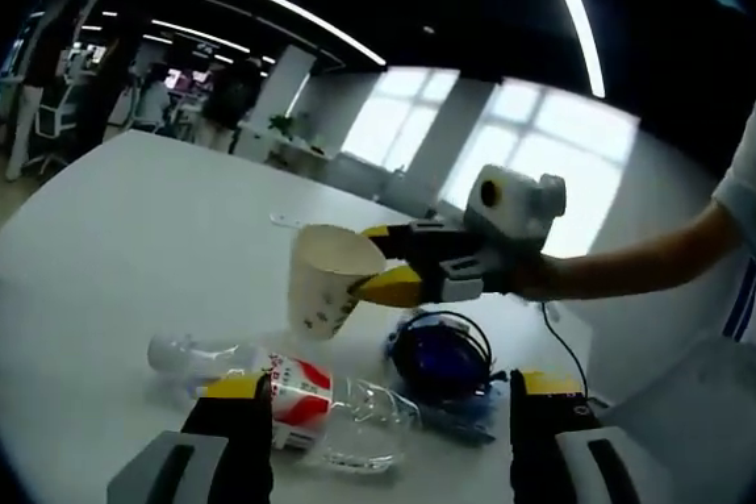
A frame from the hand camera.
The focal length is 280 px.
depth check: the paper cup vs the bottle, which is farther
paper cup
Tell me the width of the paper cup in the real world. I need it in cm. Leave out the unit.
5.8
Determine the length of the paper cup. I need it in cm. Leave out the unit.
9.2
